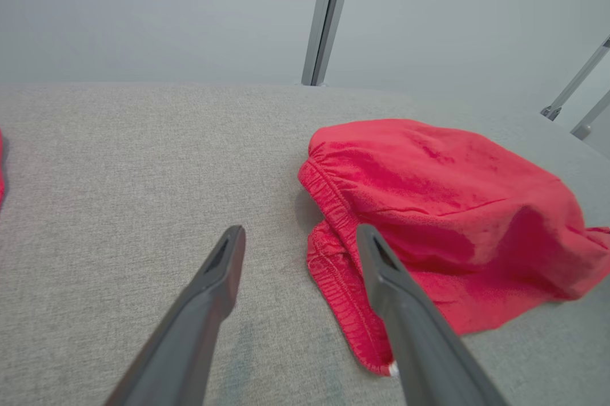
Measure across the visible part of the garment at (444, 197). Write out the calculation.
True span ≈ 18.0 cm
Opposite edges: (413, 120), (497, 327)
Span in pixels = √((497 - 413)² + (327 - 120)²) = 223 px
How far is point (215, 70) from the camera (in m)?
0.609
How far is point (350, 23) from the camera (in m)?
0.638
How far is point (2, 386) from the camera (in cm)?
12.5
